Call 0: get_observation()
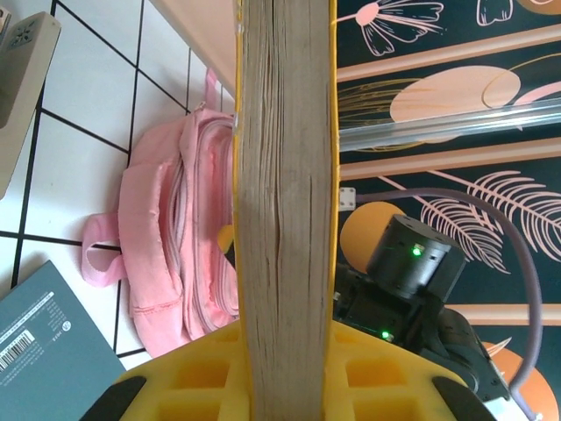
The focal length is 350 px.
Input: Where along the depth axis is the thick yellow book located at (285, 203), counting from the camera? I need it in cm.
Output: approximately 5.9 cm
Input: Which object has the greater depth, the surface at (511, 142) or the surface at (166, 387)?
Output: the surface at (511, 142)
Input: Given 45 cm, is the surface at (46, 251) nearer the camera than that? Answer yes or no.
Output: yes
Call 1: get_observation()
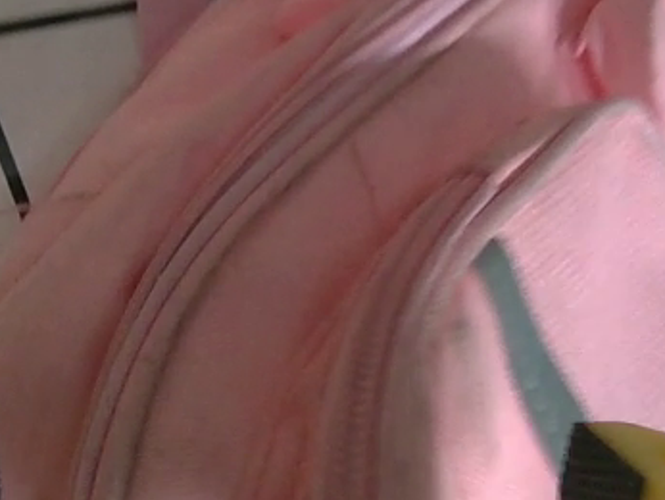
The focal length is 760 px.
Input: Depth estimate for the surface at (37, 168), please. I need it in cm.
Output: approximately 19.4 cm
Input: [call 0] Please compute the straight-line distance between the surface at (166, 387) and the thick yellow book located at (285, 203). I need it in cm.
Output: approximately 3.9 cm
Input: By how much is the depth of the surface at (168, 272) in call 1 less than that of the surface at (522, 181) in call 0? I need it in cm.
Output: 63.1 cm
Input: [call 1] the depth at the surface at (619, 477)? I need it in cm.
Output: approximately 8.6 cm
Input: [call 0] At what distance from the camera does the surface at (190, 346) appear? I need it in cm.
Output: approximately 7.5 cm
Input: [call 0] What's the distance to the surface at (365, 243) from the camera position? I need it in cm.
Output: approximately 83.9 cm
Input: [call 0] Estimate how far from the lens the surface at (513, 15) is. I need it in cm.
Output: approximately 50.6 cm
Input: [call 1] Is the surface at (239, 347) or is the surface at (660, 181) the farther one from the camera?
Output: the surface at (660, 181)
